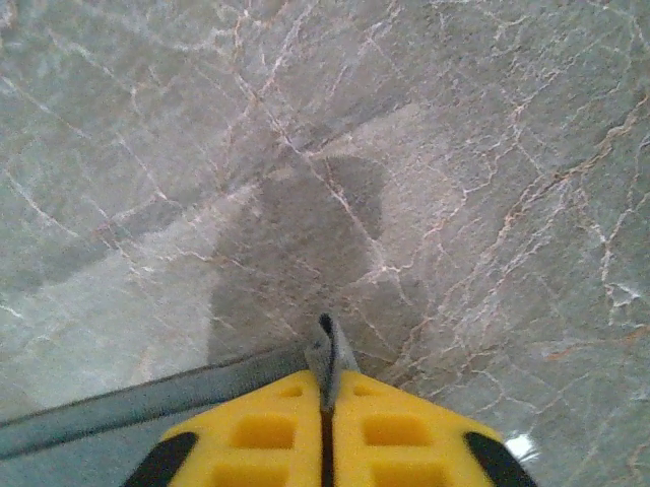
> Estimate how far from the lens the surface at <155, 106> is.
8.9 cm
> Could you estimate how far the surface at <126, 256> is from the camera?
9.2 cm
> Tell me how far into the scene the surface at <613, 222> sits, measured from the camera.
9.4 cm
> Say the depth of the surface at <464, 324>.
9.6 cm
